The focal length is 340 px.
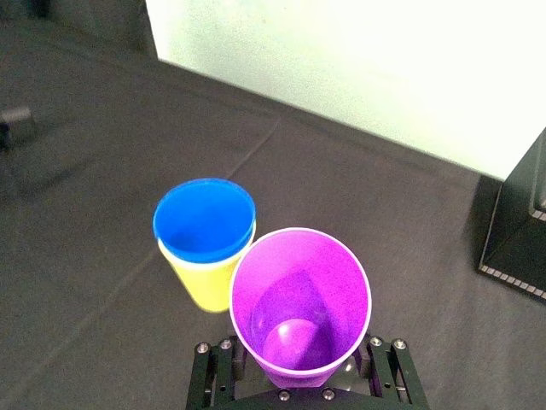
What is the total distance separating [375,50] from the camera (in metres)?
0.621

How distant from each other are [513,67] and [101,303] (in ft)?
2.124

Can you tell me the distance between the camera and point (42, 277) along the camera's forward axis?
283 millimetres

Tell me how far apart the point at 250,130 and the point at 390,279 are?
0.826ft

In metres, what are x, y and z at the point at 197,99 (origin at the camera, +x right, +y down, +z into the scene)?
(-0.112, -0.157, 0.476)

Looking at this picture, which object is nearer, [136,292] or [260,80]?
[136,292]

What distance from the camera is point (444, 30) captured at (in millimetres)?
542

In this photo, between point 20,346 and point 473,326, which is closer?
point 20,346

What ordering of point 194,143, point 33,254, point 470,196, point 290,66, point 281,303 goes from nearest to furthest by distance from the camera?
point 281,303 < point 33,254 < point 470,196 < point 194,143 < point 290,66

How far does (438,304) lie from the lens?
0.281m

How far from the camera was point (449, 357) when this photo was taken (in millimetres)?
252

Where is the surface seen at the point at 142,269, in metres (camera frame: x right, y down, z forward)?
(-0.117, 0.052, 0.292)

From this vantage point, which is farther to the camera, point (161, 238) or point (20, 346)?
point (20, 346)

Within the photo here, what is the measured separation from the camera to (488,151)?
2.052ft

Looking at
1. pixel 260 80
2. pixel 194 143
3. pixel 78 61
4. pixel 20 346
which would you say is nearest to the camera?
pixel 20 346

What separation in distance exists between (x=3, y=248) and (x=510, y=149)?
75.0 centimetres

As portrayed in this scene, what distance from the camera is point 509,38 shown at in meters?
0.504

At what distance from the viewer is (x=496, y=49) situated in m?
0.521

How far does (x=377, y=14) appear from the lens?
0.581 meters

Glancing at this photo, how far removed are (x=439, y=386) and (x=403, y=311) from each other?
0.192 feet

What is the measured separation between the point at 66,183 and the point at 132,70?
25.4 centimetres

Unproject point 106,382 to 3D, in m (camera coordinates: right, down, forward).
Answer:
(-0.118, 0.120, 0.232)

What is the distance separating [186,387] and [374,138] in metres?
0.346
